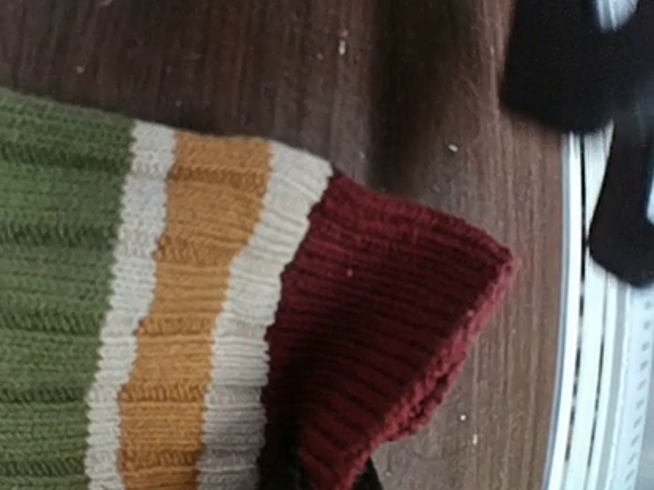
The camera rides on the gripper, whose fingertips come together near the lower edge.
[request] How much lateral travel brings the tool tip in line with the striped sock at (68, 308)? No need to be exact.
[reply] 4 cm to the left.
